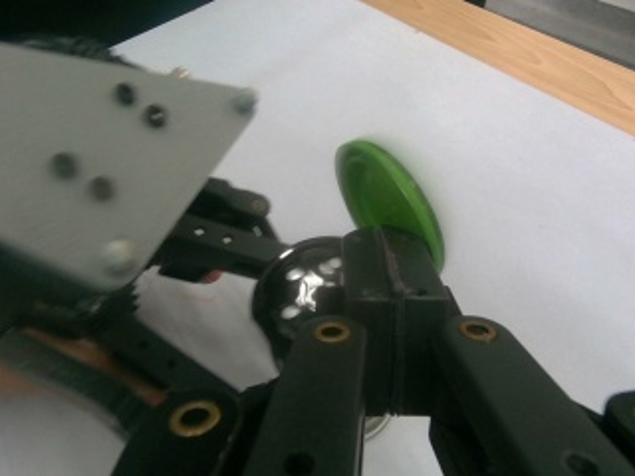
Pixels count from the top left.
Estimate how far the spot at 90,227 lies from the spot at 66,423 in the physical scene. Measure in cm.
19.4 cm.

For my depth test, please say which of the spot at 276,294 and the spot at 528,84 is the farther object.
The spot at 528,84.

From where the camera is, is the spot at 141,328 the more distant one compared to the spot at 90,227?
Yep.

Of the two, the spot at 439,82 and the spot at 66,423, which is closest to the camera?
The spot at 66,423.

